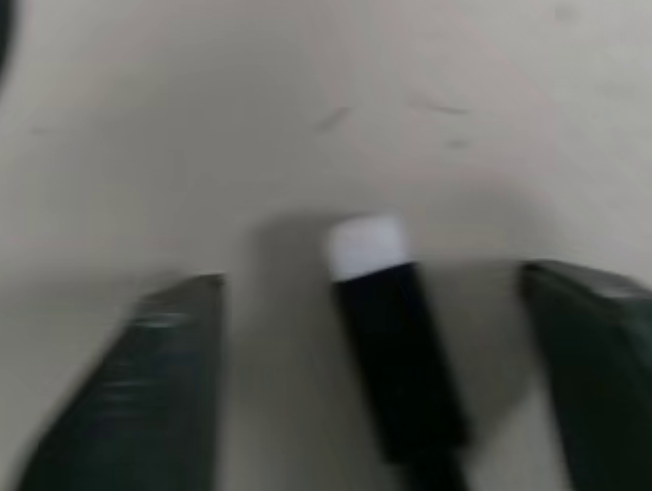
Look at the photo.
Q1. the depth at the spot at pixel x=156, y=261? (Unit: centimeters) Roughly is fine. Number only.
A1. 12

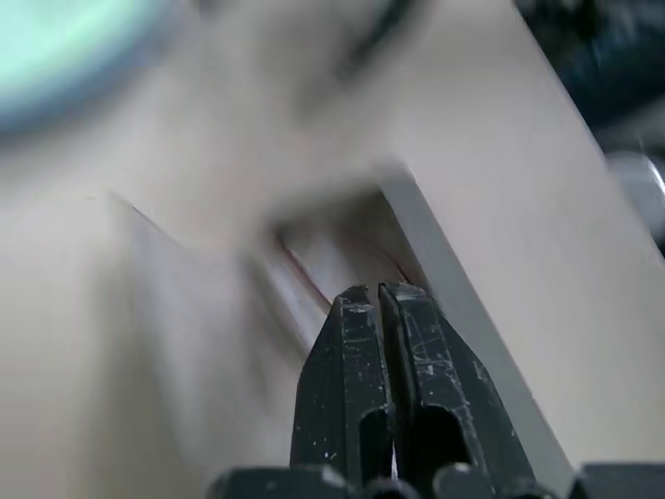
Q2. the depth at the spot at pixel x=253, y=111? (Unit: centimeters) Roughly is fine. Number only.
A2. 21

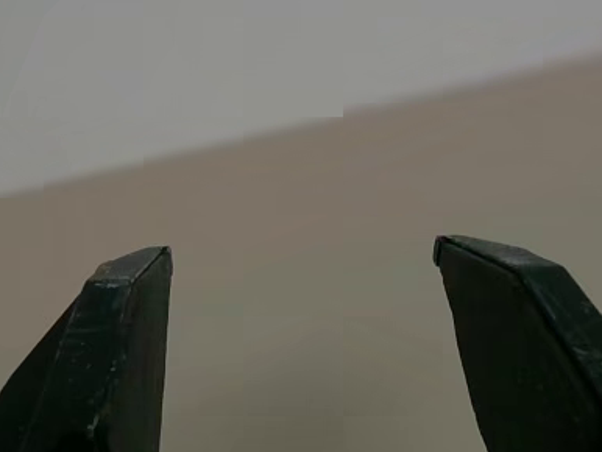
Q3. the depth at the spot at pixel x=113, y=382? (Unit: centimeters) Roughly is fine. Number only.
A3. 6

